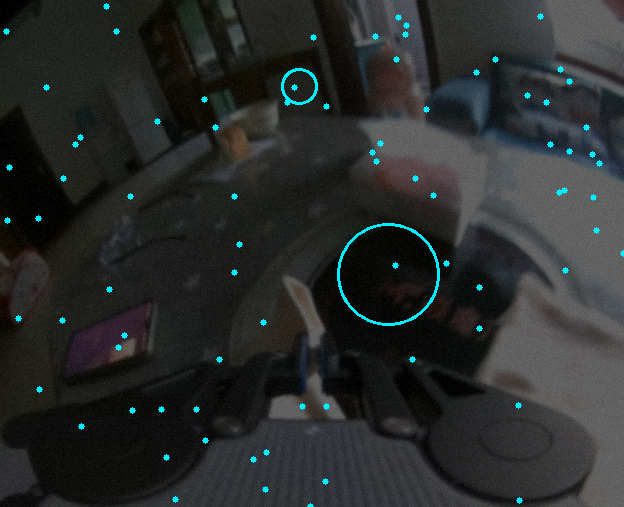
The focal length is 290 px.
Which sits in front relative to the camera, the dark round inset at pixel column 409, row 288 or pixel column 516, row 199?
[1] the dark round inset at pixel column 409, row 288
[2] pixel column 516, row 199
1
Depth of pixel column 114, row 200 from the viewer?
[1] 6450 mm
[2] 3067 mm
2
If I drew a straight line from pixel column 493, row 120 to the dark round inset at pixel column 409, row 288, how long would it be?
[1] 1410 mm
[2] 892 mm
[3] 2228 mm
1
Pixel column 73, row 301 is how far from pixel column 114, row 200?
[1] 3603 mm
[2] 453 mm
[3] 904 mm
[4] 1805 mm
1
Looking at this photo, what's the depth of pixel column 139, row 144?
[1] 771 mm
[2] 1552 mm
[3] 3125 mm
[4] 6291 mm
3
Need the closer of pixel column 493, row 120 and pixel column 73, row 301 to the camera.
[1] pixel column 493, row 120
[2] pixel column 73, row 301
2
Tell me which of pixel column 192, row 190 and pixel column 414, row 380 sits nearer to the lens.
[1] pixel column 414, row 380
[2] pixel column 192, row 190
1
